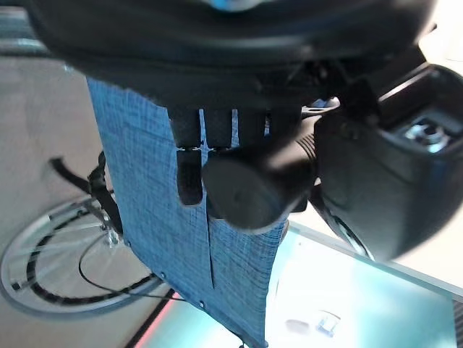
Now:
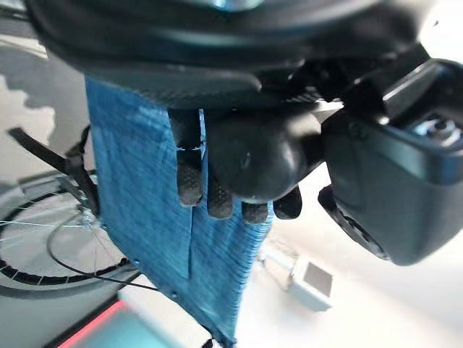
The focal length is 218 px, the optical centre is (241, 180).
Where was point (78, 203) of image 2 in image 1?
[101, 224]
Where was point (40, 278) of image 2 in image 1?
[76, 299]
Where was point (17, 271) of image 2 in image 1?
[51, 294]
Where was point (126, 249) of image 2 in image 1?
[151, 264]
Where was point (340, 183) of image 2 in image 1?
on the gripper
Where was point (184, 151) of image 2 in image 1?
on the gripper
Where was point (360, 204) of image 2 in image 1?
on the gripper
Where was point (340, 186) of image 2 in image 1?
on the gripper
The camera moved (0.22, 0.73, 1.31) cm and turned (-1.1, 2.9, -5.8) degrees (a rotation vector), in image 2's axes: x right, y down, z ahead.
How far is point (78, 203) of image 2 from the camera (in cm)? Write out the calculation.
Match in image 1: (101, 224)
Lens distortion: small
With the camera's turn undone = (101, 224) rotated by (1.1, -2.9, 5.8) degrees = (82, 206)
Shift in x = 82 - 78 = 4 px, too small to triangulate
Depth: about 67.1 cm
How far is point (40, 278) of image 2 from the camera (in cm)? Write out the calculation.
Match in image 1: (76, 299)
Lens distortion: small
With the camera's turn undone = (76, 299) rotated by (1.1, -2.9, 5.8) degrees = (48, 280)
Shift in x = 48 - 40 = 8 px, too small to triangulate
Depth: about 51.1 cm
